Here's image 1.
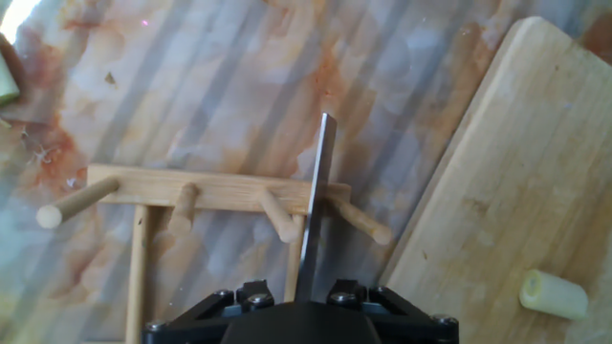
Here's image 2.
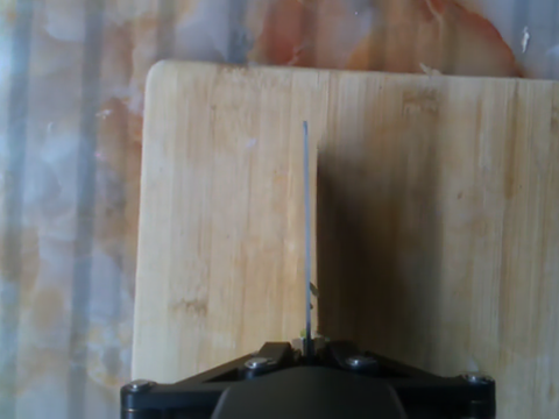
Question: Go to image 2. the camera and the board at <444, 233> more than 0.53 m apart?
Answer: no

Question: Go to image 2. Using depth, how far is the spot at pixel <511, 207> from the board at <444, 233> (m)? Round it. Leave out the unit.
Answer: 0.04

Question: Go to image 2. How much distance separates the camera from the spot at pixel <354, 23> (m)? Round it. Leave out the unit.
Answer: 0.29

